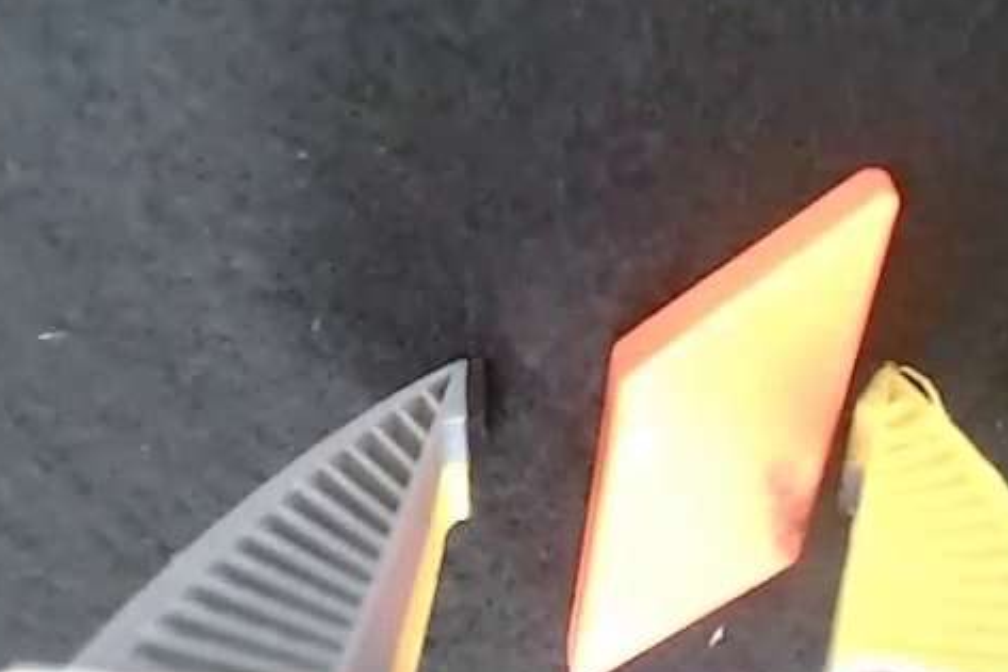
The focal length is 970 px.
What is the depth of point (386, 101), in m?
0.103
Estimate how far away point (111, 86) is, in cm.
10.2
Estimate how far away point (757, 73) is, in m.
0.101
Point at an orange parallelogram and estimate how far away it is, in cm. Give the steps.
Location: (727, 389)
Edge pixels: (608, 395), (826, 457)
Apparent span = √((826 − 608)² + (457 − 395)²) = 227 px
Actual span ≈ 2.7 cm
Depth = focal length × actual span ÷ apparent span = 970 × 2.7 ÷ 227 = 11.5 cm
